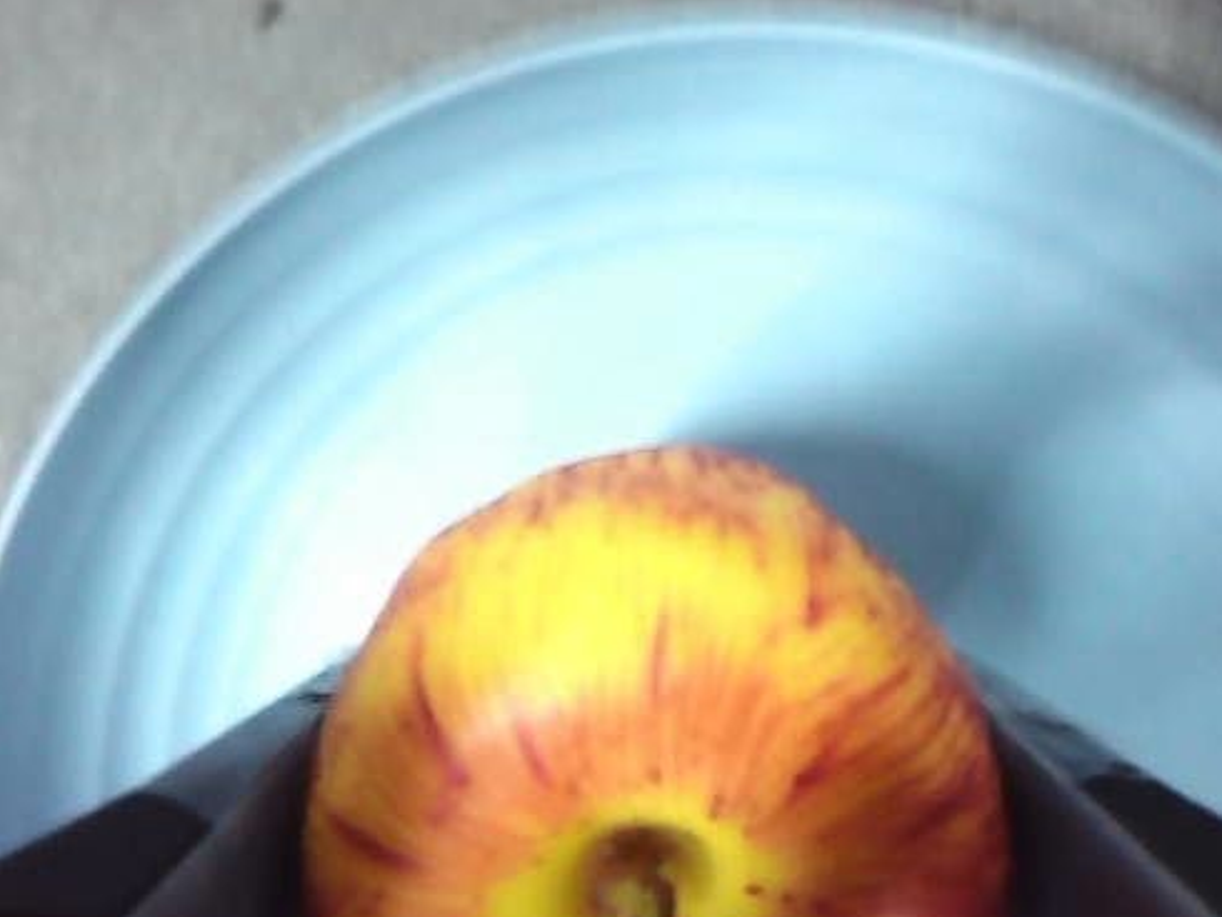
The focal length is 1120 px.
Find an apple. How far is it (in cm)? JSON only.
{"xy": [650, 730], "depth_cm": 8.6}
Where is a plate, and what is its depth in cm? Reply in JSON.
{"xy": [905, 261], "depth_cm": 15.1}
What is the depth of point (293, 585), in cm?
16.1
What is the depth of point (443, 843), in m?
0.088
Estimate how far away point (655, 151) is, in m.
0.147
